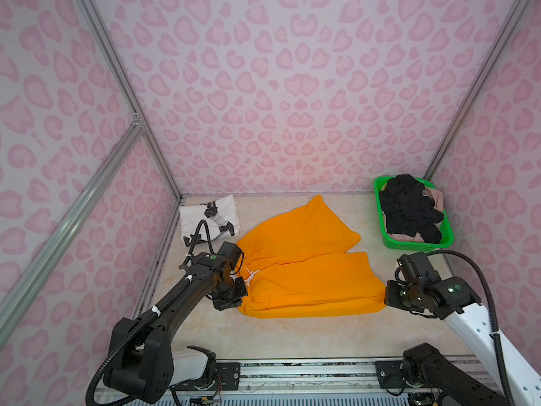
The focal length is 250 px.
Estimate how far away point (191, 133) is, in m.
1.019
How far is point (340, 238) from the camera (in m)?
1.052
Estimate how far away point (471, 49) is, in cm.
79.8
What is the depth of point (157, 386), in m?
0.417
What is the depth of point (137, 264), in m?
0.957
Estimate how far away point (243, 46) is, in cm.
80.2
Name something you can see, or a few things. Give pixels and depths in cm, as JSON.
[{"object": "pink beige garment", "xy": [437, 196], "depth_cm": 105.5}, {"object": "black garment in basket", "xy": [408, 211], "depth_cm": 102.0}]
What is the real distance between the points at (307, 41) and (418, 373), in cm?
100.2
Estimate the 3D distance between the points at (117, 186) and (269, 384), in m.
0.796
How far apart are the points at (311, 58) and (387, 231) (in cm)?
69.0
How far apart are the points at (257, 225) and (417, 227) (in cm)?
65.6
